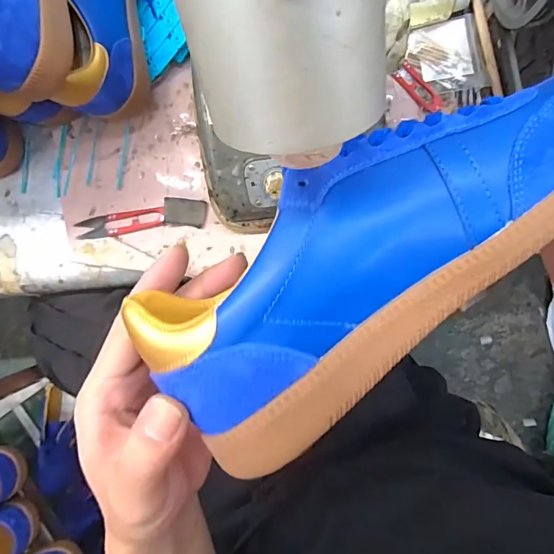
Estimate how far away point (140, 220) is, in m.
0.433
